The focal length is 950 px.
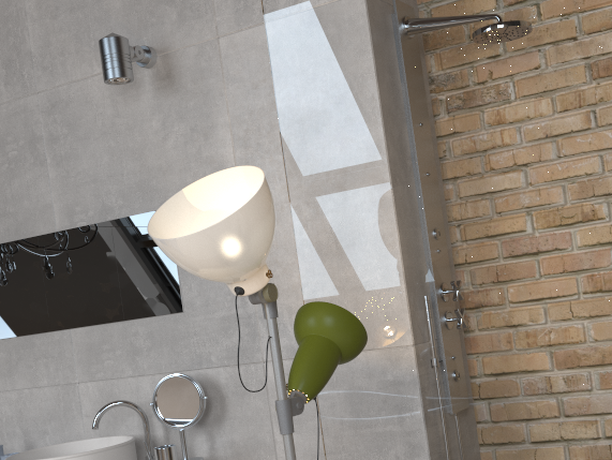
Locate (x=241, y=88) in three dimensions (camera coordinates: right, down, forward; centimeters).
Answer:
(-22, -48, 332)

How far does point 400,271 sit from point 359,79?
48cm

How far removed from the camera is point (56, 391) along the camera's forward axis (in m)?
3.78

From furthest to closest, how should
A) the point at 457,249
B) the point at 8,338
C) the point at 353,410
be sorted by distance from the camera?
the point at 8,338, the point at 353,410, the point at 457,249

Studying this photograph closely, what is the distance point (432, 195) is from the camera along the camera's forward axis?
7.44ft

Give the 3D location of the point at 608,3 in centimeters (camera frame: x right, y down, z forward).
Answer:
(65, -49, 205)

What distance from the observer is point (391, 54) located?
232cm

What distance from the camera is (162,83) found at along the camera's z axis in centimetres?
350

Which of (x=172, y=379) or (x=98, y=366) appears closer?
(x=172, y=379)

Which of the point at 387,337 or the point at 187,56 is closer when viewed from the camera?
the point at 387,337

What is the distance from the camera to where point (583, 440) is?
6.80ft

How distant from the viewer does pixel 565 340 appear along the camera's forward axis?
210 cm

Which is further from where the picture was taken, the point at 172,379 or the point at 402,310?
the point at 172,379

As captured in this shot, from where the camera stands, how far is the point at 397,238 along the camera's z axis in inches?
91.2

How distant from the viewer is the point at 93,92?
3.66 meters

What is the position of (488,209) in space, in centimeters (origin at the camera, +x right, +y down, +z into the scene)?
(42, -5, 219)

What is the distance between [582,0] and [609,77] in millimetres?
182

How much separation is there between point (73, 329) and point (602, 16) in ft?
7.95

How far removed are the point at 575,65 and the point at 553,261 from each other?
1.42ft

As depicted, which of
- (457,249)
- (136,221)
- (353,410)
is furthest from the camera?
(136,221)

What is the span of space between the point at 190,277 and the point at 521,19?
1692mm

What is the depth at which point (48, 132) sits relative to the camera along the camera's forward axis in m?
3.78

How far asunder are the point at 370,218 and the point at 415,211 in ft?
0.40
